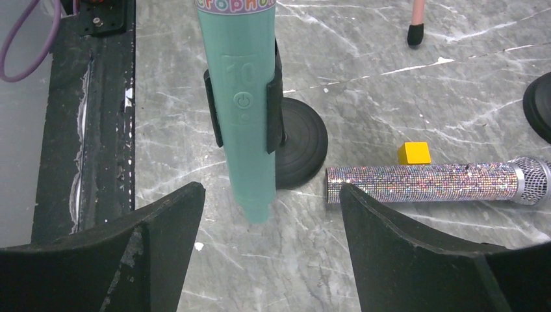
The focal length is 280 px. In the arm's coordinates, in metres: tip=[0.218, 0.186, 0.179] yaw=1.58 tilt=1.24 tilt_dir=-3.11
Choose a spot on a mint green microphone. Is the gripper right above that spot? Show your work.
Mint green microphone: pixel (236, 21)
Where the gripper would land: (285, 228)
Error right in the image ≈ -0.008 m
Error up in the image ≈ 0.054 m
Image right, in the arm's axes = (cos(yaw), sin(yaw)) = (cos(1.58), sin(1.58)) = (-0.009, 1.000)
Image up, in the arm's axes = (-sin(yaw), cos(yaw)) = (-1.000, -0.009)
Move = error right × image right + error up × image up = -0.008 × (-0.009, 1.000) + 0.054 × (-1.000, -0.009) = (-0.054, -0.008) m
Goal = tip + move = (0.218, 0.186) + (-0.054, -0.008) = (0.164, 0.178) m
Distance to move = √((-0.054)² + (-0.008)²) = 0.055 m
Lined up (within 0.02 m)? 0.055 ≥ 0.02, so no
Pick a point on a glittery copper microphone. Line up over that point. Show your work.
Glittery copper microphone: pixel (513, 180)
Where the gripper would land: (285, 228)
Error right in the image ≈ 0.226 m
Error up in the image ≈ 0.039 m
Image right, in the arm's axes = (cos(yaw), sin(yaw)) = (cos(1.58), sin(1.58)) = (-0.009, 1.000)
Image up, in the arm's axes = (-sin(yaw), cos(yaw)) = (-1.000, -0.009)
Move = error right × image right + error up × image up = 0.226 × (-0.009, 1.000) + 0.039 × (-1.000, -0.009) = (-0.041, 0.226) m
Goal = tip + move = (0.218, 0.186) + (-0.041, 0.226) = (0.177, 0.412) m
Distance to move = √((-0.041)² + 0.226²) = 0.230 m
Lined up already (within 0.02 m)? 0.230 ≥ 0.02, so no
